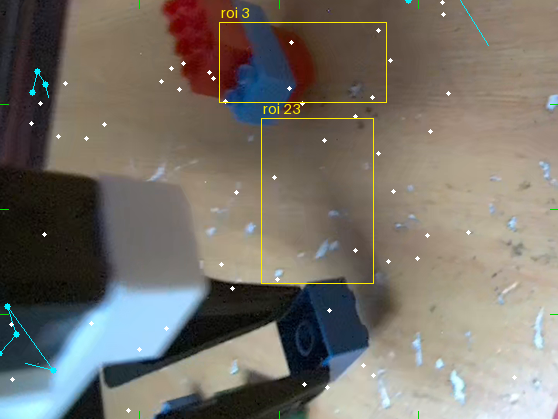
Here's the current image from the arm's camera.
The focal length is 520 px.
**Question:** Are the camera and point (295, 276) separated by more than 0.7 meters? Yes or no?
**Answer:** no

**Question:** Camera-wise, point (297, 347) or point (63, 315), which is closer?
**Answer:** point (63, 315)

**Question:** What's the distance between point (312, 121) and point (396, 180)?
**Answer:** 0.075 meters

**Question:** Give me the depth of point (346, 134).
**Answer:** 0.271 meters

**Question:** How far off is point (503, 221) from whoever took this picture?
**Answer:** 0.187 meters

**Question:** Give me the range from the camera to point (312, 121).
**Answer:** 0.296 meters

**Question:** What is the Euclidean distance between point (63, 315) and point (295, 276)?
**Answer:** 0.180 meters

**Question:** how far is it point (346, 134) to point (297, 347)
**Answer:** 0.098 meters

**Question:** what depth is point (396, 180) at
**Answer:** 0.238 meters

